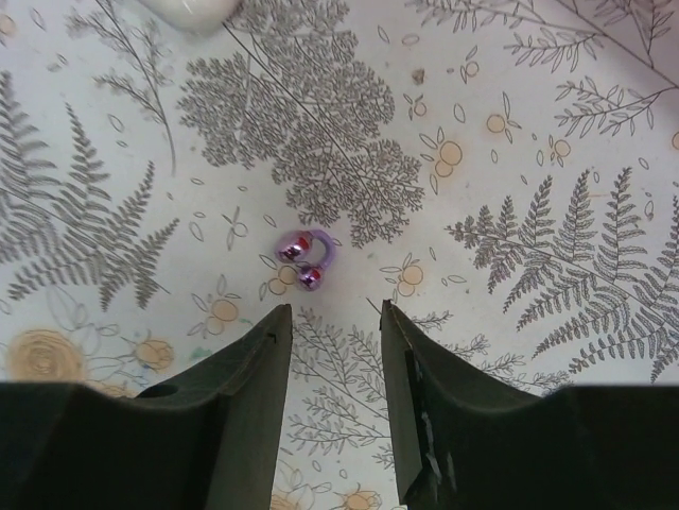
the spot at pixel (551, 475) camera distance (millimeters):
37
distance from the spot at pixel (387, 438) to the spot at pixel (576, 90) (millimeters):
195
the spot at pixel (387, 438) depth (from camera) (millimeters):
224
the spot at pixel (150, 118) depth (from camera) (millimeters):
187
